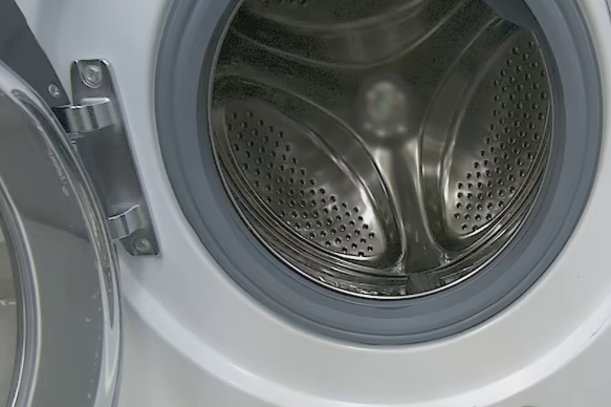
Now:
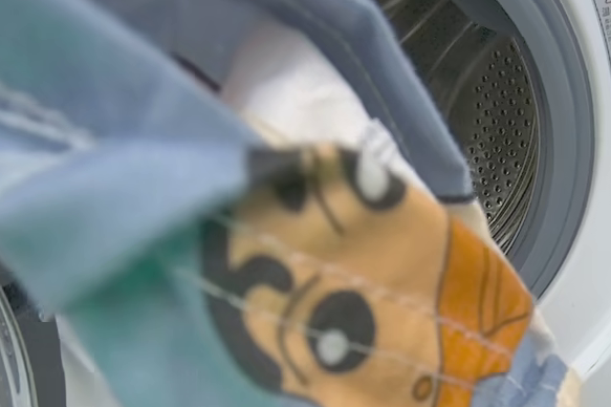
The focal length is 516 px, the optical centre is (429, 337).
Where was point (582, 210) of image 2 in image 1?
[588, 189]
